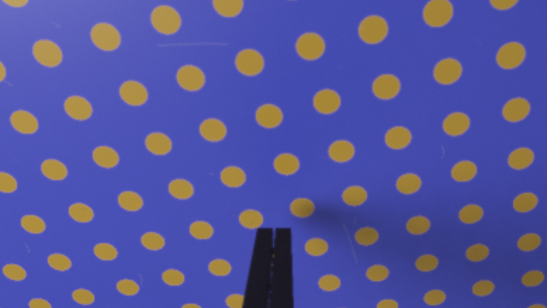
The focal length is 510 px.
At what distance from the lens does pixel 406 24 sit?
0.152 metres

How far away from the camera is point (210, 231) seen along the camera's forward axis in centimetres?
20.1

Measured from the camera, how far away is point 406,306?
8.53 inches

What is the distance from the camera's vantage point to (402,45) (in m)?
0.155

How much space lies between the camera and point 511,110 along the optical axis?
0.540ft

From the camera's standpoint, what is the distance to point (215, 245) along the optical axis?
0.670ft
